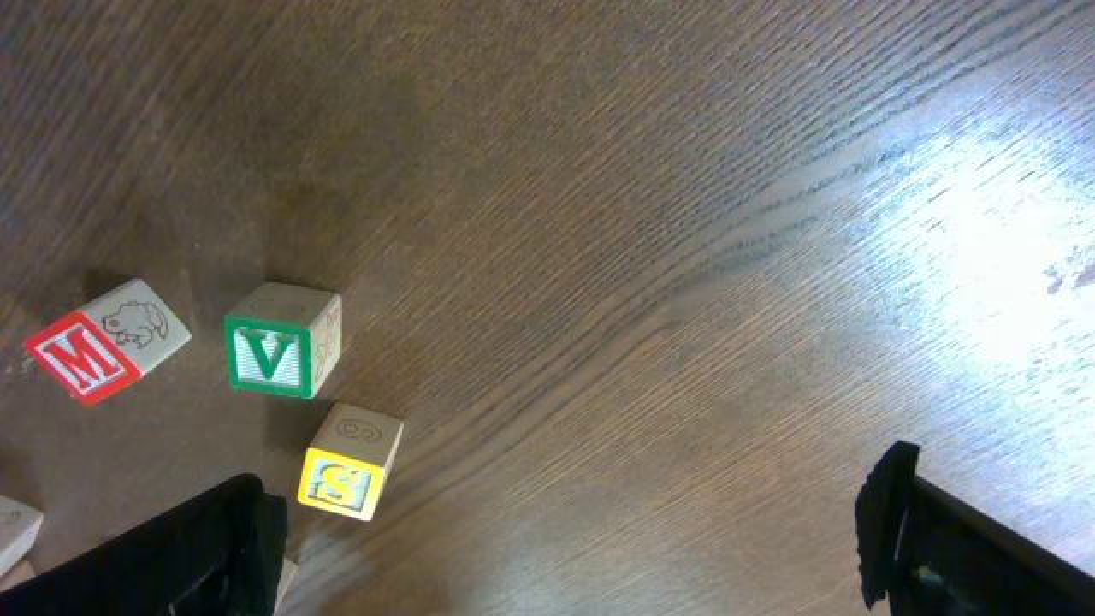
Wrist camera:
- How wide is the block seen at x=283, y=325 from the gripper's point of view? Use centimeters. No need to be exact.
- Somewhere near 4 centimeters.
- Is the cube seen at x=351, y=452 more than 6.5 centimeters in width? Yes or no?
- No
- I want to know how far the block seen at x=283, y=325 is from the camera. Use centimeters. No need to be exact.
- Around 19 centimeters.
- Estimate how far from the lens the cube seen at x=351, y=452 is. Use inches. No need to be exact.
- Maybe 8 inches.
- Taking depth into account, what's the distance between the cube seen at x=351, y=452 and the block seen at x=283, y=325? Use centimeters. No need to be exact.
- It's about 6 centimeters.
